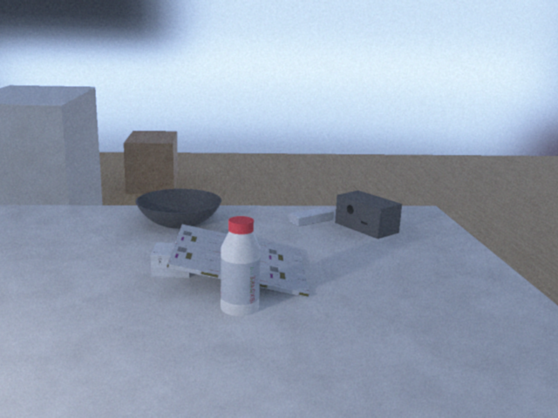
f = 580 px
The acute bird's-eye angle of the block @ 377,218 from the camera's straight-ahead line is 41°.
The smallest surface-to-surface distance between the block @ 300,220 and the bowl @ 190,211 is 12.2 cm.
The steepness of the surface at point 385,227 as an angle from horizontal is 90°.
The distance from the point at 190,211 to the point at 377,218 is 33.7 cm.
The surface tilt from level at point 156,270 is 90°.
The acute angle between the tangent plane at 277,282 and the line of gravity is 79°.
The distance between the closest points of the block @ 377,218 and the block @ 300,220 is 1.2 cm.
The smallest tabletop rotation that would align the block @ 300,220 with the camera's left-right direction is 34°.
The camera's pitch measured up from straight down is 72°.
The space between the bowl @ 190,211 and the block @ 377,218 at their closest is 20.2 cm.
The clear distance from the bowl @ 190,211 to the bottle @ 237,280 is 24.0 cm.
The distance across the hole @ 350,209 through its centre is 1.7 cm.
